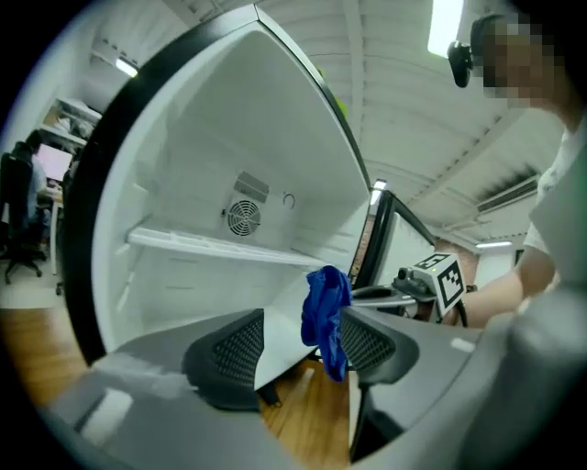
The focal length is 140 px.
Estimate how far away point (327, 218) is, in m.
0.38
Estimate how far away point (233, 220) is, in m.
0.28
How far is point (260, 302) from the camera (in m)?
0.40
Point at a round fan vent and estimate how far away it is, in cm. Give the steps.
Location: (243, 218)
Opposite edges: (243, 200), (243, 236)
Size in pixels = 236 - 200 = 36 px
Actual size ≈ 8.1 cm
Depth = focal length * actual size / size in pixels = 140 * 8.1 / 36 = 31.5 cm
